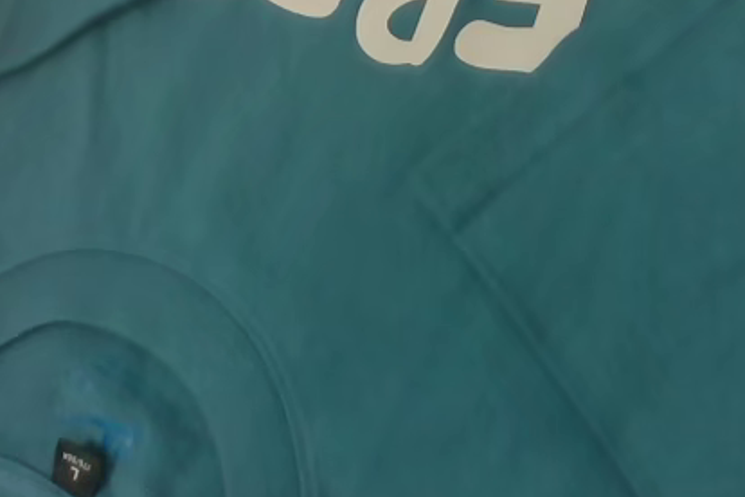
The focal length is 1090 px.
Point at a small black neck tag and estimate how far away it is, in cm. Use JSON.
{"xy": [80, 463], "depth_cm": 32.1}
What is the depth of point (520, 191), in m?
0.285
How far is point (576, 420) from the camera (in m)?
0.262
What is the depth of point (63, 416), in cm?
32.8
